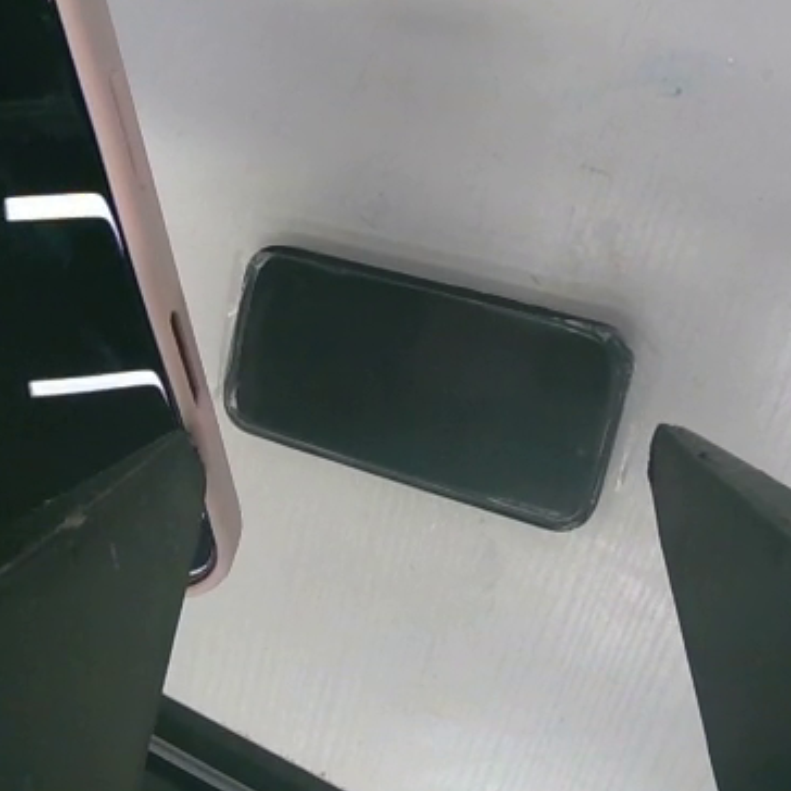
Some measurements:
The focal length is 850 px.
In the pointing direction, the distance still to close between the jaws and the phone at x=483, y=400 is 97 mm.
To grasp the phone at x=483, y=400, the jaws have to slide right.
